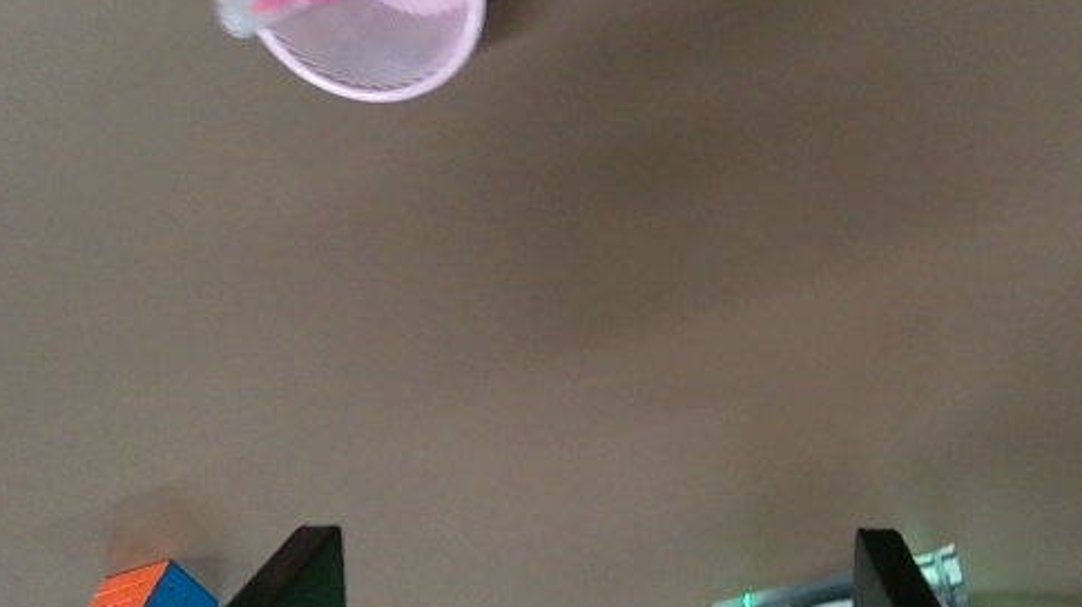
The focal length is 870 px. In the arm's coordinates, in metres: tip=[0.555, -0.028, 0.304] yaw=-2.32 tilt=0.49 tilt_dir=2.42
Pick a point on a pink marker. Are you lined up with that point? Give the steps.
Pink marker: at (246, 10)
Where the gripper would land: (625, 1)
Gap right in the picture: about -0.136 m
Gap up in the picture: about 0.036 m
Picture right, in the arm's axes = (cos(yaw), sin(yaw)) = (cos(-2.32), sin(-2.32)) = (-0.681, -0.732)
Picture up, in the arm's axes = (-sin(yaw), cos(yaw)) = (0.732, -0.681)
Move = gap right * picture right + gap up * picture up = -0.136 * (-0.681, -0.732) + 0.036 * (0.732, -0.681) = (0.119, 0.075) m
Goal = tip + move = (0.555, -0.028) + (0.119, 0.075) = (0.674, 0.047) m
Length of the move = sqrt(0.119^2 + 0.075^2) = 0.141 m
Lined up (within 0.02 m)? 0.141 >= 0.02, so no
